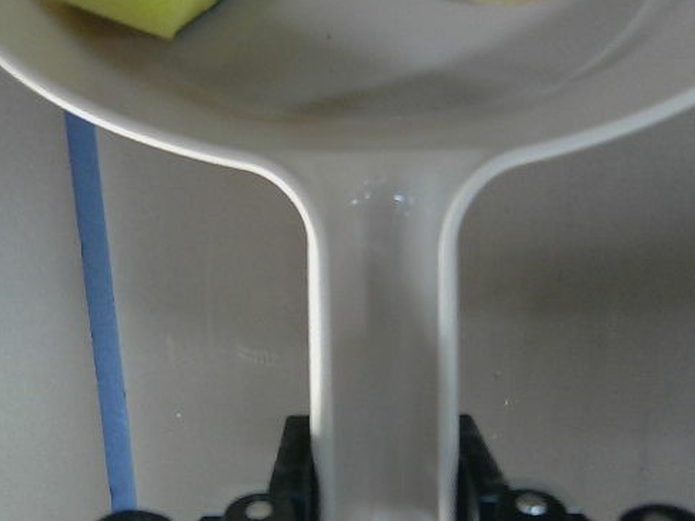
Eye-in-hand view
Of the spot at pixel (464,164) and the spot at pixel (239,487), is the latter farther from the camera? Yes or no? Yes
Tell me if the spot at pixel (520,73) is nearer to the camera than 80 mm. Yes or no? No
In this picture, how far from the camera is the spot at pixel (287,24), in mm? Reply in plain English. The depth is 195 mm.
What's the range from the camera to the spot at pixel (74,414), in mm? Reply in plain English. Its depth is about 236 mm.
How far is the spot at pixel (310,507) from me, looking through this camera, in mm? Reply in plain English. The spot at pixel (310,507) sits about 124 mm away.
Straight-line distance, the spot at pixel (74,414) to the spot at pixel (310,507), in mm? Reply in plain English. My estimate is 144 mm.
